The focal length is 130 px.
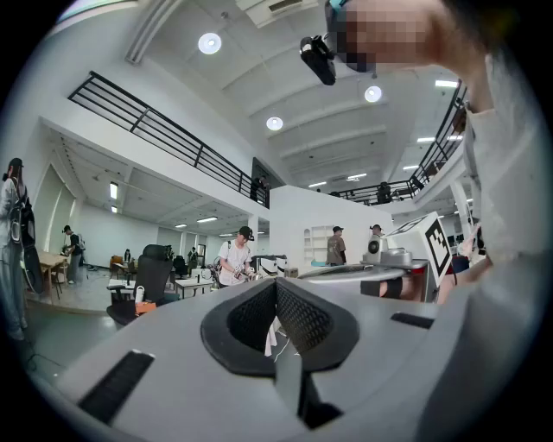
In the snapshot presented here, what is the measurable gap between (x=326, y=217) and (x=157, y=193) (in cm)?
482.4

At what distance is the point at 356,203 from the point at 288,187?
236.2cm

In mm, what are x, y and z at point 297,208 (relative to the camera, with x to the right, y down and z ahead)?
(770, -257, 4264)

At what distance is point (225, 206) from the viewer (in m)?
3.87

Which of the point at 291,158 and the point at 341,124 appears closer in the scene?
the point at 341,124

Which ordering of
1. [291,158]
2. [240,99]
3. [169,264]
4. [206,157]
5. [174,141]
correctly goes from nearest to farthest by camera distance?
1. [169,264]
2. [174,141]
3. [206,157]
4. [240,99]
5. [291,158]

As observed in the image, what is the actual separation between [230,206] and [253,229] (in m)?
1.04

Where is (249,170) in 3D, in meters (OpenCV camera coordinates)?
(-0.900, -1.638, 4.461)

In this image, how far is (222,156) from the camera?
10.759ft

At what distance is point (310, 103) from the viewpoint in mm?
3585

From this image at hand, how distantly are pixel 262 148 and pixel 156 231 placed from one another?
5660 millimetres

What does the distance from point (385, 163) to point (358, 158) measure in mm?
1735

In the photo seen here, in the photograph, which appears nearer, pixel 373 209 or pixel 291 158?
pixel 373 209

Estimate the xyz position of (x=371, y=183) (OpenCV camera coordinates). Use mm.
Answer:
(6178, -2079, 6987)

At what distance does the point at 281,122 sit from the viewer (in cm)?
353.2

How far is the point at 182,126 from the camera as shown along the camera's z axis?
90.21 inches

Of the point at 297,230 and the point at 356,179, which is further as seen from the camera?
the point at 356,179

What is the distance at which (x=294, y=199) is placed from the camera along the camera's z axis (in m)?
4.41

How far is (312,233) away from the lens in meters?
3.80

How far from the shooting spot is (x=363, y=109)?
11.032 feet

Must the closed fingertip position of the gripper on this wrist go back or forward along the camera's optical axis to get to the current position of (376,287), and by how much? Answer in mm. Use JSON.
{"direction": "back", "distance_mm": 20}

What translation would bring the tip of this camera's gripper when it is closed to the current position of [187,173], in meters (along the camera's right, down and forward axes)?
(-1.761, -0.920, 2.145)

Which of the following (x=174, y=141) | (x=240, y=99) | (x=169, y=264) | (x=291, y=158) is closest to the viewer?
(x=169, y=264)

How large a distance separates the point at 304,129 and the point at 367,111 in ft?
8.45

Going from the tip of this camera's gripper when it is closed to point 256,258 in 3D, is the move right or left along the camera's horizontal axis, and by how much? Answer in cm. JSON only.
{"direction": "left", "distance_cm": 45.9}

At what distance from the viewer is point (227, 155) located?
358.5 cm

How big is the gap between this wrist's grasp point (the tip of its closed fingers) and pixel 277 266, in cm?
344.7
